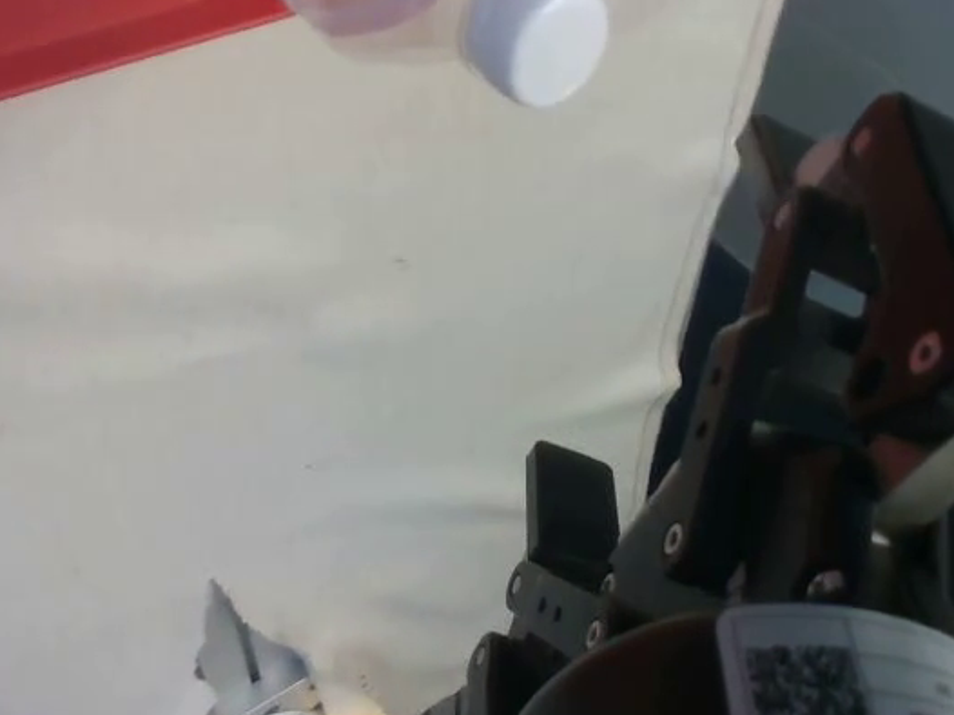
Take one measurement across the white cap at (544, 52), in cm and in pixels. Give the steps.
Actual size ≈ 3.3 cm
Opposite edges: (467, 52), (603, 52)
Size in pixels = 603 - 467 = 136 px
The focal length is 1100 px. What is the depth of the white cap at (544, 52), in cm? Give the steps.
Depth = focal length × actual size / size in pixels = 1100 × 3.3 / 136 = 26.7 cm
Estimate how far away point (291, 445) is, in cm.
68.4
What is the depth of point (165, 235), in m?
0.517
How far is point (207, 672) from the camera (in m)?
0.802
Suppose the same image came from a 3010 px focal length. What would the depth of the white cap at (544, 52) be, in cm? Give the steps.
Depth = focal length × actual size / size in pixels = 3010 × 3.3 / 136 = 73.0 cm
